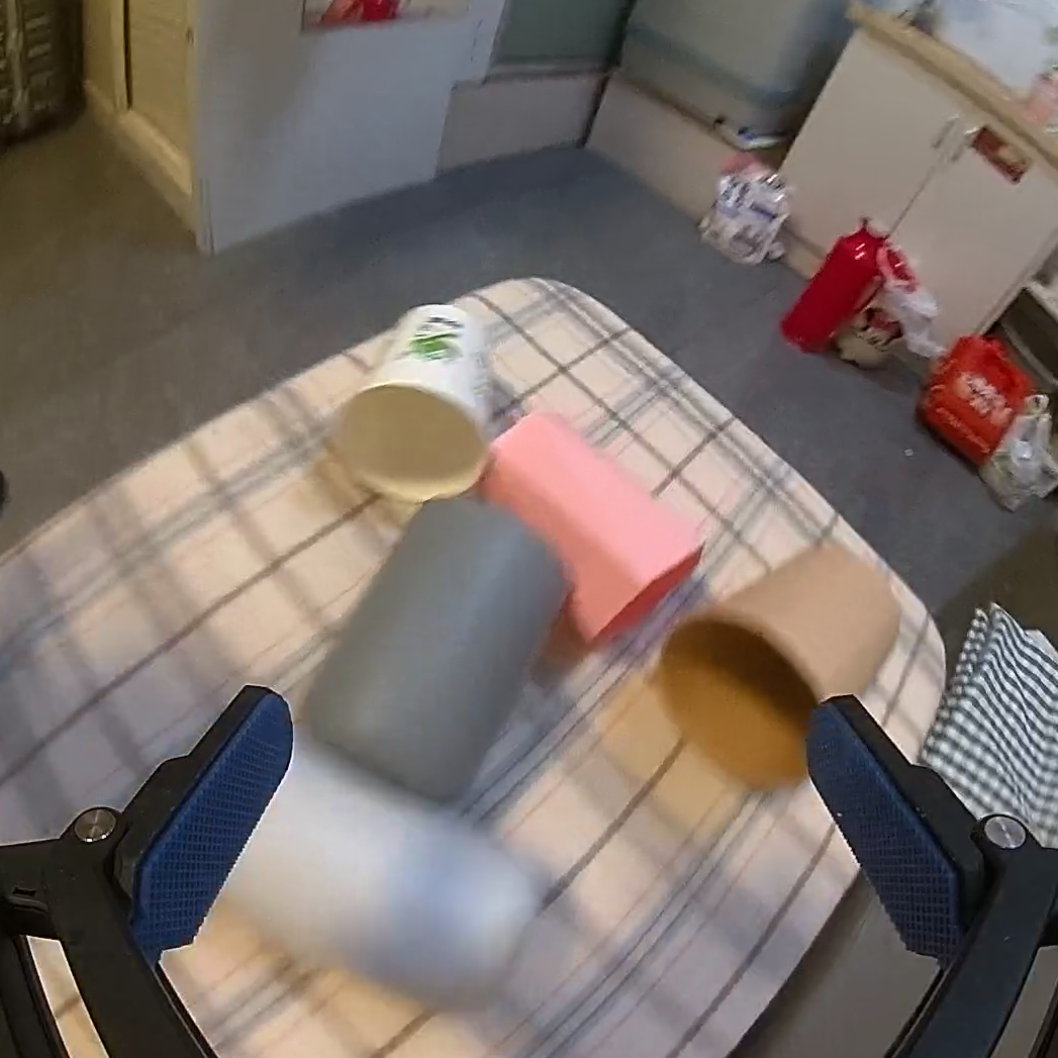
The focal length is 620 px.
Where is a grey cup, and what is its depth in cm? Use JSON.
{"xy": [413, 695], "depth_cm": 18.9}
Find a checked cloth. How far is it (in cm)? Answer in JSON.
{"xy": [211, 568], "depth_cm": 25.2}
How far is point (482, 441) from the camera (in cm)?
26.3
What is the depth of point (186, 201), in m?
1.026
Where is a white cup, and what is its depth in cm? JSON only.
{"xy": [413, 441], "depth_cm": 27.1}
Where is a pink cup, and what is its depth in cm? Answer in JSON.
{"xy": [628, 550], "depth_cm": 24.6}
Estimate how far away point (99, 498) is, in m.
0.249
